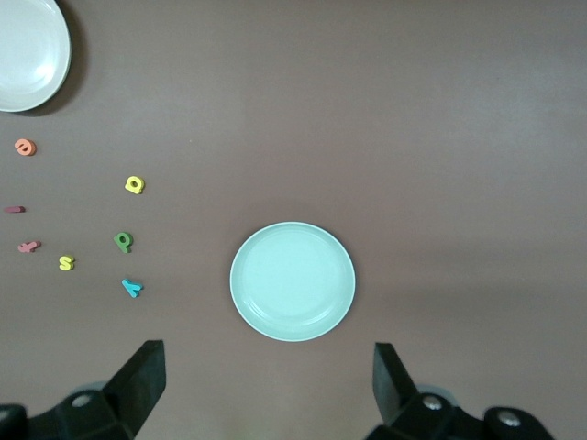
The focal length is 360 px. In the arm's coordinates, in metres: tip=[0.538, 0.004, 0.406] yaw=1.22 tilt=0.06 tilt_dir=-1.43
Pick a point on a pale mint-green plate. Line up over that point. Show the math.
Pale mint-green plate: at (292, 272)
Where the gripper would land: (298, 224)
Offset right in the picture: about -0.012 m
Offset up in the picture: about -0.083 m
Picture right, in the arm's axes = (cos(yaw), sin(yaw)) = (cos(1.22), sin(1.22)) = (0.344, 0.939)
Picture up, in the arm's axes = (-sin(yaw), cos(yaw)) = (-0.939, 0.344)
Move = offset right * picture right + offset up * picture up = -0.012 * (0.344, 0.939) + (-0.083) * (-0.939, 0.344) = (0.074, -0.040) m
Goal = tip + move = (0.538, 0.004) + (0.074, -0.040) = (0.612, -0.036) m
Length of the move = sqrt(0.074^2 + (-0.040)^2) = 0.084 m
Lined up already (within 0.02 m)? 0.084 >= 0.02, so no
